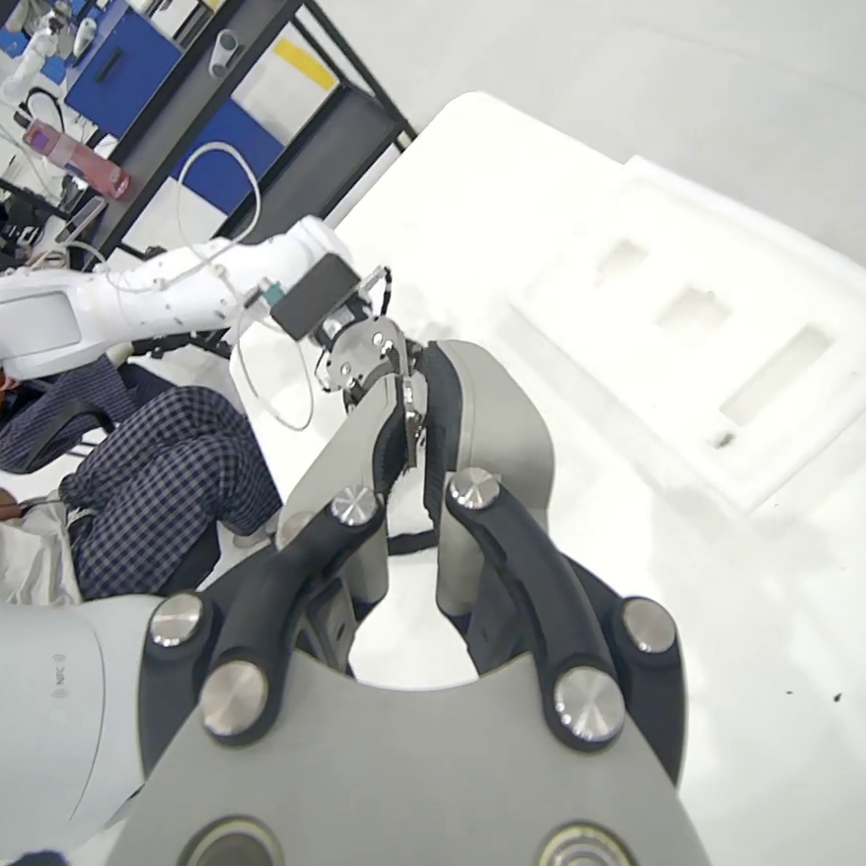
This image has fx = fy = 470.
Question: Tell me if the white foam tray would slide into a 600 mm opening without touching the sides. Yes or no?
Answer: yes

